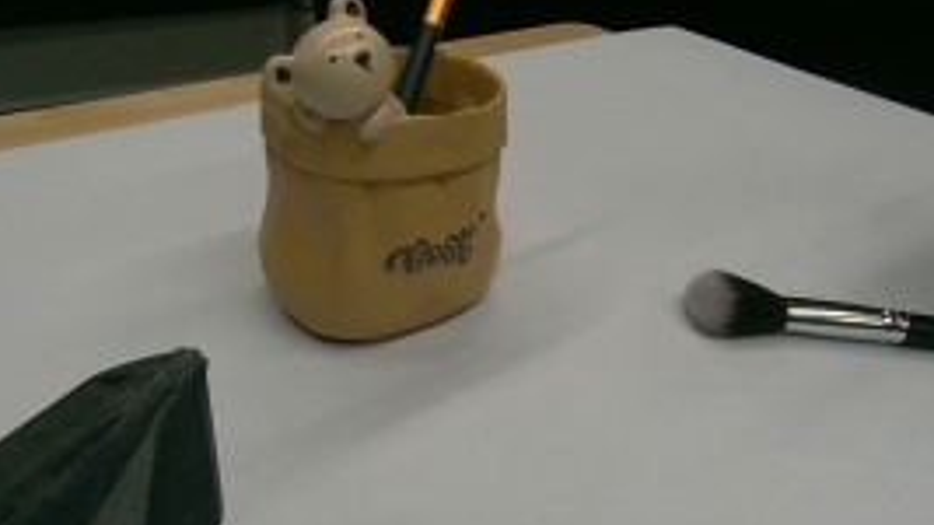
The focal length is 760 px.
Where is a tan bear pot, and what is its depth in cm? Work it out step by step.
Location: (379, 187)
Edges: (264, 140), (505, 140)
Span in pixels = 505 − 264 = 241 px
True span ≈ 7.5 cm
Distance = focal length × true span ÷ span in pixels = 760 × 7.5 ÷ 241 = 23.7 cm
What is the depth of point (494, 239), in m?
0.270
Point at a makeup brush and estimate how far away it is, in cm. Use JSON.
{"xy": [883, 323], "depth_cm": 28.0}
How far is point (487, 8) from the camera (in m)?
1.502
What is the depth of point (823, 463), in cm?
23.2
